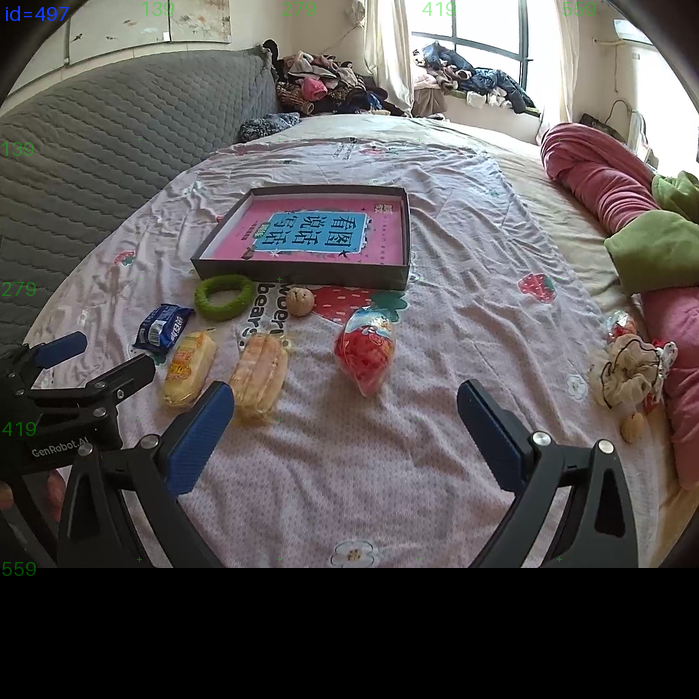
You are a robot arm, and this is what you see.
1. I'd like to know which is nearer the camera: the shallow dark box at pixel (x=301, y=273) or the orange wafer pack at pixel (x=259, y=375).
orange wafer pack
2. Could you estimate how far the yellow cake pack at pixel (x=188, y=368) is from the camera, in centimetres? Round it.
22
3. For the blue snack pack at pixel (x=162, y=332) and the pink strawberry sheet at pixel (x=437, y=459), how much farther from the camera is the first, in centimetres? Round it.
8
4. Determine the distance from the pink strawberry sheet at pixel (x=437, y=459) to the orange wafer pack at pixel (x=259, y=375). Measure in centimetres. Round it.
16
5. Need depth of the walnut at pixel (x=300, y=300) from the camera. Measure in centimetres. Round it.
29
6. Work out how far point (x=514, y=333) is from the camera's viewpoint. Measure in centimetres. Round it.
25
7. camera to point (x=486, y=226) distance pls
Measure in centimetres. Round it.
41
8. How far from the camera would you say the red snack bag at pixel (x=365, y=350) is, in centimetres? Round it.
20
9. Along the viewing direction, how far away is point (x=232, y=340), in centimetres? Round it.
27
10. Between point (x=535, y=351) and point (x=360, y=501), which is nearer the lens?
point (x=360, y=501)
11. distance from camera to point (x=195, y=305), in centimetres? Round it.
31
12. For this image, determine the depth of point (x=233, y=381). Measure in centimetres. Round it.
21
